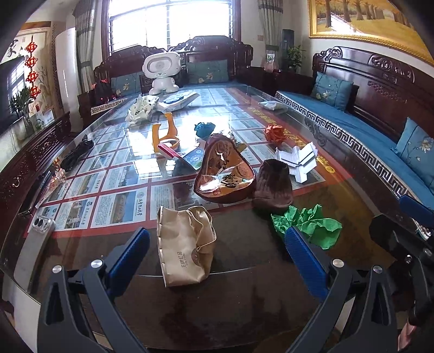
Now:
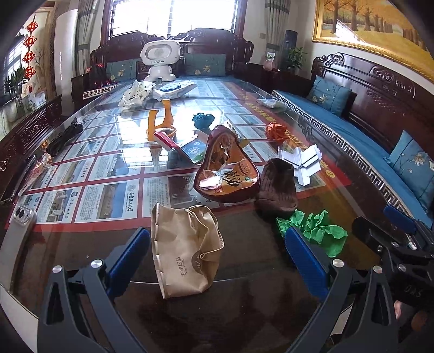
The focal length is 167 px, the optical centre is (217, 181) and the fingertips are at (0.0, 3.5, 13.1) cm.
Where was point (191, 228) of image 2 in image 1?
[190, 226]
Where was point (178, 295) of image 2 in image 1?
[178, 283]
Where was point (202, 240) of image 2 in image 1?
[198, 235]
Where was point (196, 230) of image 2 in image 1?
[194, 227]
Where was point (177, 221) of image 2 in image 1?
[179, 221]
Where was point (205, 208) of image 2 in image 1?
[201, 208]
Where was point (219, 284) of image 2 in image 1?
[217, 275]
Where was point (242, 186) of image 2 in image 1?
[238, 188]
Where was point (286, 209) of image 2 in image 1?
[280, 206]
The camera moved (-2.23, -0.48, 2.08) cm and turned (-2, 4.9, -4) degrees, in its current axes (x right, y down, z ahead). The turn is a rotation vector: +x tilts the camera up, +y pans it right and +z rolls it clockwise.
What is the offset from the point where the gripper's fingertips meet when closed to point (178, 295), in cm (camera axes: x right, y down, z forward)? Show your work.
Same point in image 1: (178, 283)
Lens distortion: significant, but it mostly cancels in the depth
Without the rotation = (178, 283) rotated by (2, -4.9, 4) degrees = (157, 274)
Parallax in x = 157 − 178 = -21 px
Pixels from centre = 157 − 217 = -60 px
Depth = (focal length × move right − pixels from centre × move ahead) / parallax = (167 × (-2.23) − (-60) × 2.08) / (-21) = (-372.41 − (-124.8)) / (-21) = -247.61 / (-21) = 11.8 cm
Right of the camera ≈ -3.4 cm
Down from the camera ≈ 9.9 cm
Offset = (right, down, depth) − fingertips = (-3.4, 9.9, 11.8) − (0.0, 3.5, 13.1) = (-3.4, 6.4, -1.3) cm
If I closed now, would that point be between the fingertips? no
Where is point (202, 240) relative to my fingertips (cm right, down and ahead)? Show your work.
Same point in image 1: (198, 235)
Lens distortion: small
Without the rotation = (198, 235) rotated by (2, -4.9, 4) degrees = (180, 227)
Parallax in x = 180 − 202 = -22 px
Pixels from centre = 180 − 217 = -37 px
Depth = (focal length × move right − pixels from centre × move ahead) / parallax = (167 × (-2.23) − (-37) × 2.08) / (-22) = (-372.41 − (-76.96)) / (-22) = -295.45 / (-22) = 13.4 cm
Right of the camera ≈ -1.3 cm
Down from the camera ≈ 5.0 cm
Offset = (right, down, depth) − fingertips = (-1.3, 5.0, 13.4) − (0.0, 3.5, 13.1) = (-1.3, 1.5, 0.3) cm
If I closed now, would that point be between the fingertips? maybe
